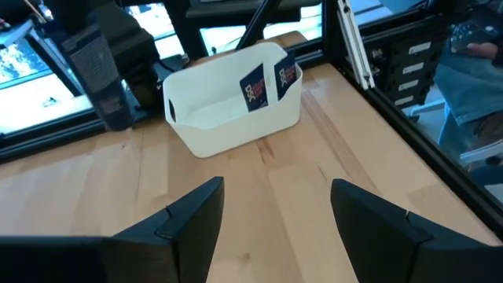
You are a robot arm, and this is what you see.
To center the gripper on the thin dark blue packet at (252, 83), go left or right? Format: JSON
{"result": "left"}
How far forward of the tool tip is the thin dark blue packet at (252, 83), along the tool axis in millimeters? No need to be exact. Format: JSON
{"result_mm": 244}
